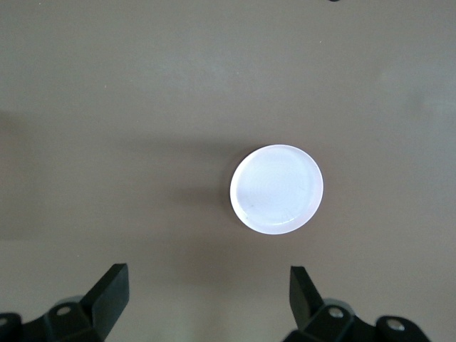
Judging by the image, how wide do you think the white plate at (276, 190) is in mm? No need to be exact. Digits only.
183

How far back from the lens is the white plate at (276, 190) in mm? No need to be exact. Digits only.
556

